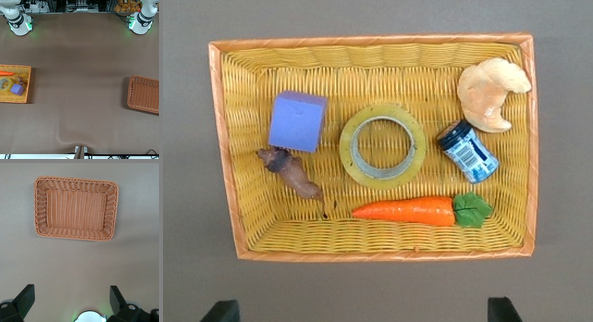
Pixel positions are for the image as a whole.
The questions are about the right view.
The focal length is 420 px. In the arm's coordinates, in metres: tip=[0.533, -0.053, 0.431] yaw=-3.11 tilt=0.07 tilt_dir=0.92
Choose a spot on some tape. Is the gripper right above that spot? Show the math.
Tape: pixel (381, 146)
Going straight down, the gripper lands at: (395, 142)
Offset right in the image: about -0.018 m
Offset up in the image: about -0.005 m
Image right, in the arm's axes = (cos(yaw), sin(yaw)) = (cos(-3.11), sin(-3.11)) = (-1.000, -0.032)
Image up, in the arm's axes = (-sin(yaw), cos(yaw)) = (0.032, -1.000)
Move = offset right * image right + offset up * image up = -0.018 * (-1.000, -0.032) + (-0.005) * (0.032, -1.000) = (0.018, 0.006) m
Goal = tip + move = (0.533, -0.053) + (0.018, 0.006) = (0.551, -0.047) m
Distance to move = sqrt(0.018^2 + 0.006^2) = 0.019 m
Lined up (within 0.02 m)? 0.019 < 0.02, so yes
